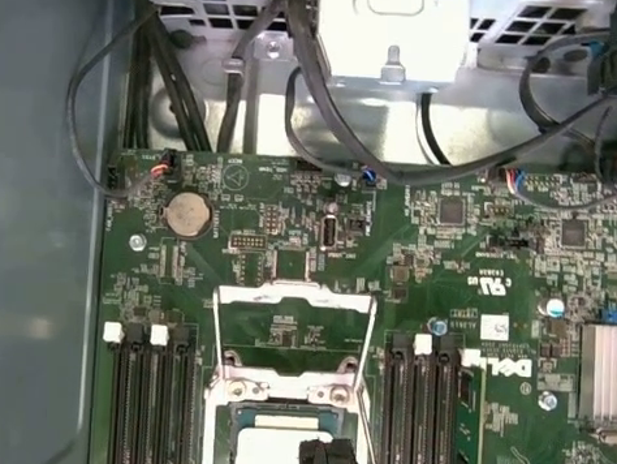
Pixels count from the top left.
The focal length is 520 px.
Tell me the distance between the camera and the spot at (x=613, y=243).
around 24.6 centimeters
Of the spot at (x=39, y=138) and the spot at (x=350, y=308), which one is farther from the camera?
the spot at (x=350, y=308)
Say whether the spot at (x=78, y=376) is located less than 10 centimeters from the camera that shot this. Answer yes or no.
no
